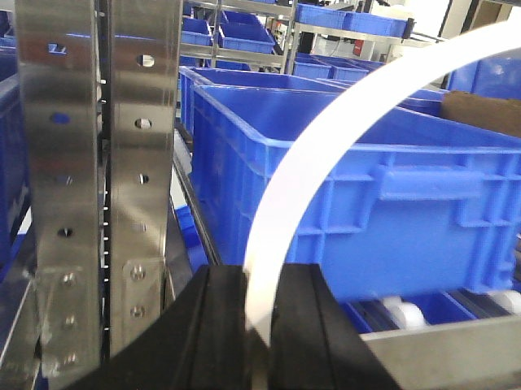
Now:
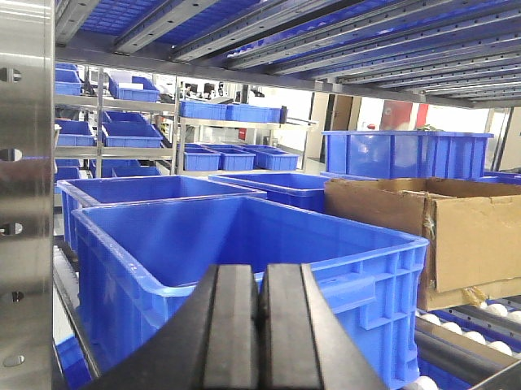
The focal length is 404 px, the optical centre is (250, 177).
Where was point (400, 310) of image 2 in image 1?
[504, 218]
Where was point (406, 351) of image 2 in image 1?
[501, 260]
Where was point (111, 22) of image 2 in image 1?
out of view
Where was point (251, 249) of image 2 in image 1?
hidden
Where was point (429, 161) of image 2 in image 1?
out of view
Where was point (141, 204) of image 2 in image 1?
[251, 89]
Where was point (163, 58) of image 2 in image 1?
out of view
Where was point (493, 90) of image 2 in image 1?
out of view
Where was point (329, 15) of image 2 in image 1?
out of view
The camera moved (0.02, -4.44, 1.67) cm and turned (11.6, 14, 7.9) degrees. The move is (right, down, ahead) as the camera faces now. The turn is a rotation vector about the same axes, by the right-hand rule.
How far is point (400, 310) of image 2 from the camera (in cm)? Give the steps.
In image 1: (504, 218)
Lens distortion: small
Without the rotation = (504, 218) rotated by (-11.6, -14, -7.9) degrees = (396, 267)
Parallax in y = 267 - 310 = -43 px
Pixels from centre = 267 - 177 = 90 px
Depth = (focal length · move down - pixels from centre · move ahead) / parallax = (404 · (-4.44) - 90 · 1.67) / (-43) = (-1793.76 - 150.3) / (-43) = -1944.06 / (-43) = 45.2 cm
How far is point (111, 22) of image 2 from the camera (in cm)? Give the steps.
In image 1: out of view, so can't triangulate
Estimated depth ≈ 85.4 cm
